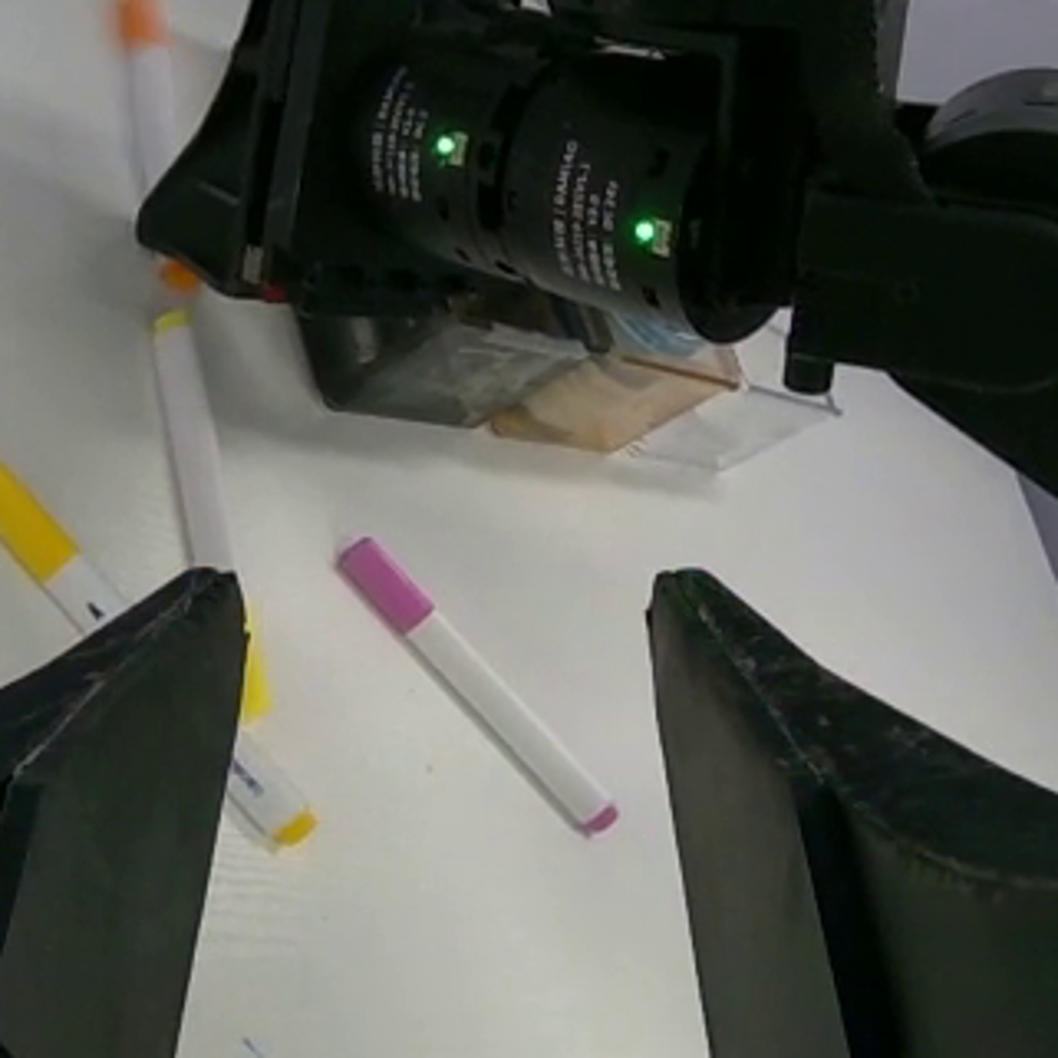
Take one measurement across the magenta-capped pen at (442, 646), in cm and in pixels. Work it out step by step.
Actual size ≈ 12.2 cm
Edges: (350, 547), (607, 825)
Apparent size = √((607 − 350)² + (825 − 547)²) = 379 px
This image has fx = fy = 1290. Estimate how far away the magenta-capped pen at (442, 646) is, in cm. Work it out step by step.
Depth = focal length × actual size / apparent size = 1290 × 12.2 / 379 = 41.5 cm
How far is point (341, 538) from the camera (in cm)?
39.8
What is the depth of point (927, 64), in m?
0.81
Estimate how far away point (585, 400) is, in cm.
46.9
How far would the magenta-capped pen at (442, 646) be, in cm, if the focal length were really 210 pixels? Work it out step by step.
Depth = focal length × actual size / apparent size = 210 × 12.2 / 379 = 6.8 cm
